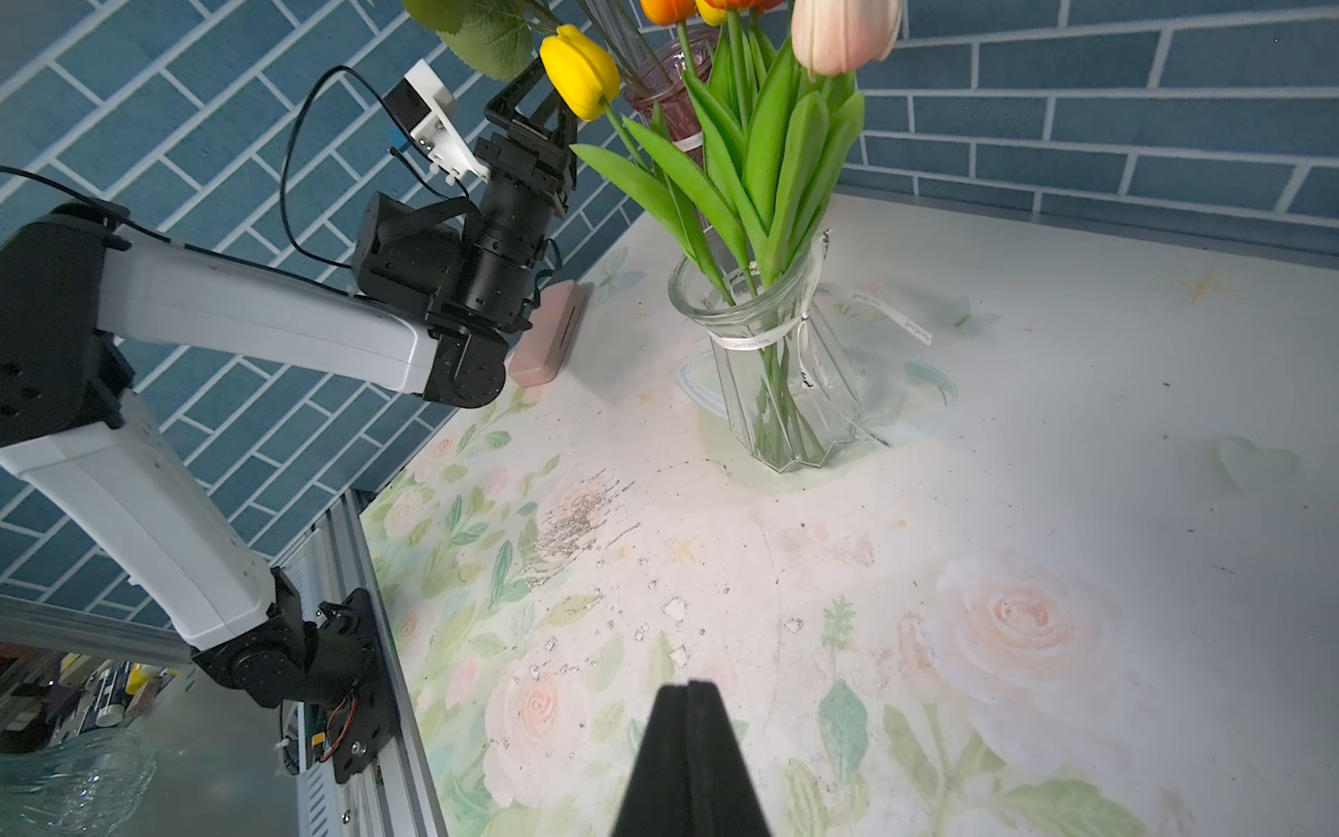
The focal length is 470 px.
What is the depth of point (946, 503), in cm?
34.7
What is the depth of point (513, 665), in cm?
43.9
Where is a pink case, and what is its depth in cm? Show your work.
Location: (541, 350)
Endpoints: (525, 385), (573, 280)
Size in pixels = √((573 - 525)² + (385 - 280)²) = 115 px
Actual size ≈ 16.3 cm
Depth = focal length · actual size / size in pixels = 470 · 16.3 / 115 = 66.6 cm
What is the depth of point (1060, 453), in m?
0.33
